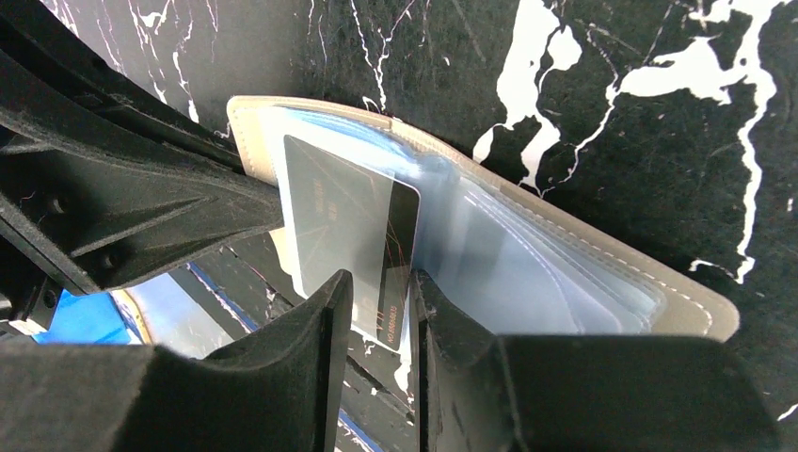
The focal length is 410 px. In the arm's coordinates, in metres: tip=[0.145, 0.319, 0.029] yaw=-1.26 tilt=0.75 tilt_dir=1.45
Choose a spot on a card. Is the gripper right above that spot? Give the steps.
Card: pixel (340, 208)
Going straight down, the gripper lands at: (380, 276)
Gap right in the image ≈ -0.015 m
Gap up in the image ≈ 0.024 m
Image right, in the arm's axes = (cos(yaw), sin(yaw)) = (cos(-1.26), sin(-1.26)) = (0.306, -0.952)
Image up, in the arm's axes = (-sin(yaw), cos(yaw)) = (0.952, 0.306)
Move = gap right * image right + gap up * image up = -0.015 * (0.306, -0.952) + 0.024 * (0.952, 0.306) = (0.018, 0.022) m
New position = tip + move = (0.145, 0.319) + (0.018, 0.022) = (0.163, 0.341) m
Length of the move = sqrt(0.018^2 + 0.022^2) = 0.028 m
Lined up (within 0.02 m)? 0.028 >= 0.02, so no
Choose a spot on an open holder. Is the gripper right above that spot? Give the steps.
Open holder: pixel (583, 283)
Going straight down, the gripper lands at: (380, 276)
Gap right in the image ≈ 0.065 m
Gap up in the image ≈ 0.026 m
Image right, in the arm's axes = (cos(yaw), sin(yaw)) = (cos(-1.26), sin(-1.26)) = (0.306, -0.952)
Image up, in the arm's axes = (-sin(yaw), cos(yaw)) = (0.952, 0.306)
Move = gap right * image right + gap up * image up = 0.065 * (0.306, -0.952) + 0.026 * (0.952, 0.306) = (0.045, -0.054) m
New position = tip + move = (0.145, 0.319) + (0.045, -0.054) = (0.190, 0.265) m
Length of the move = sqrt(0.045^2 + (-0.054)^2) = 0.070 m
Lined up (within 0.02 m)? 0.070 >= 0.02, so no
